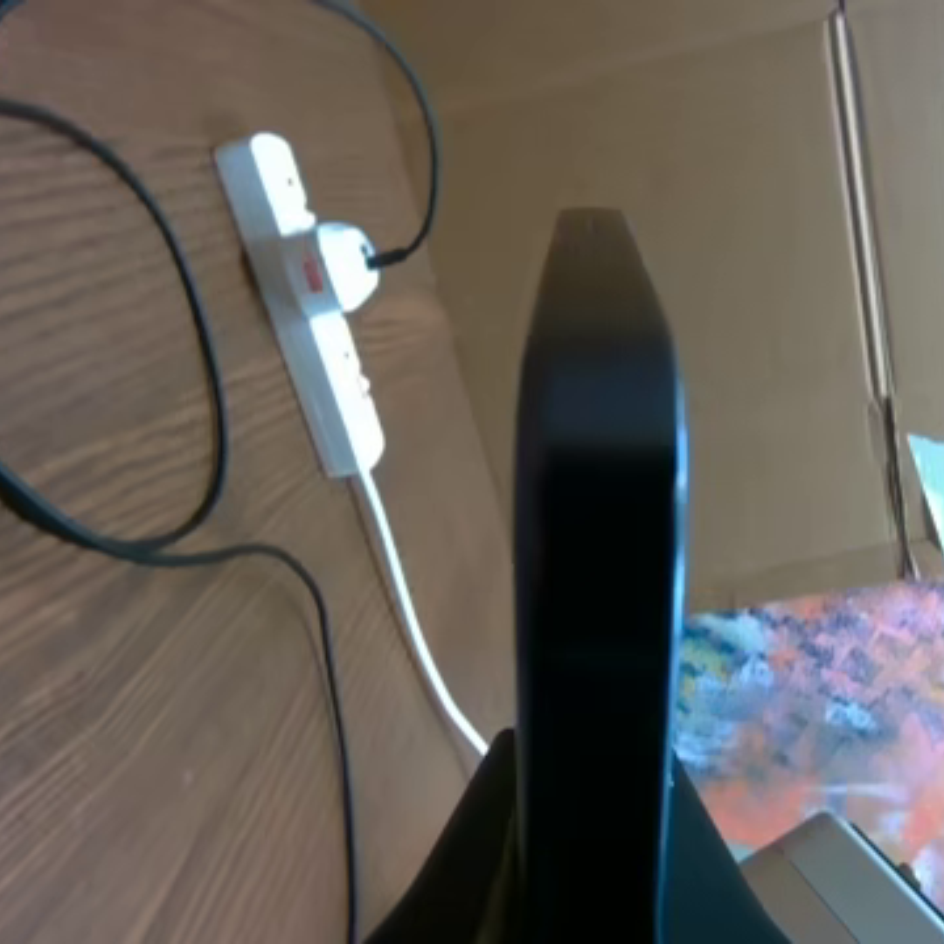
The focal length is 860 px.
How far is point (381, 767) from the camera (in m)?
0.536
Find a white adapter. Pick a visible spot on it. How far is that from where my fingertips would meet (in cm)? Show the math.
Where the fingertips would meet: pixel (589, 775), depth ≈ 9.5 cm
White adapter: pixel (308, 253), depth ≈ 48.0 cm
Ahead = object depth − fingertip depth = 48.0 − 9.5 = 38.5 cm
Right of the fingertips ≈ -16.3 cm
Down from the fingertips ≈ -15.8 cm
Total distance = √(ahead² + right² + down²) = √(38.5² + (-16.3)² + (-15.8)²) = 44.7 cm
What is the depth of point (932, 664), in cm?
101.8
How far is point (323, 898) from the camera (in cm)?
44.0
